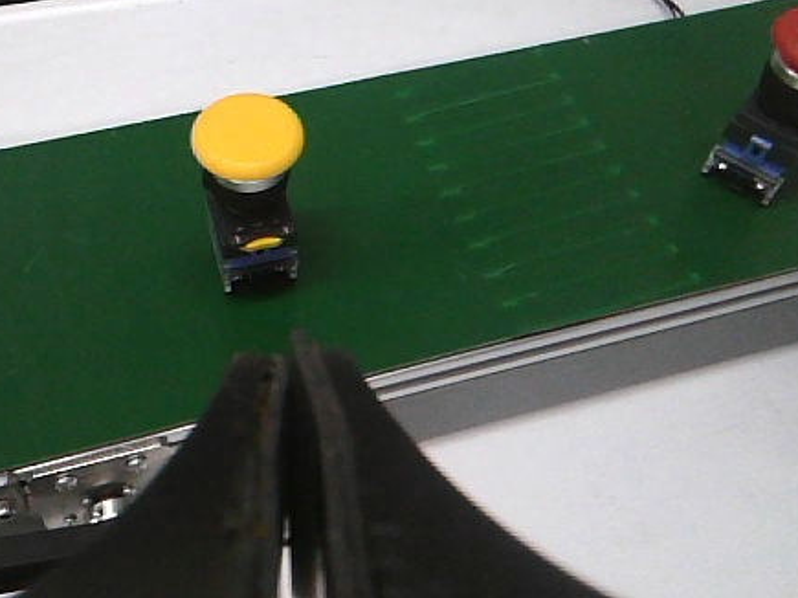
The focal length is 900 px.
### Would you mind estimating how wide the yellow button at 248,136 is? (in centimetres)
3.6 centimetres

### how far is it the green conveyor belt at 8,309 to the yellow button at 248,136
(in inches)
4.9 inches

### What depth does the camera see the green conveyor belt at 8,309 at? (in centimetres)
34.4 centimetres

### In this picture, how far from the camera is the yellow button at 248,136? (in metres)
0.292 metres

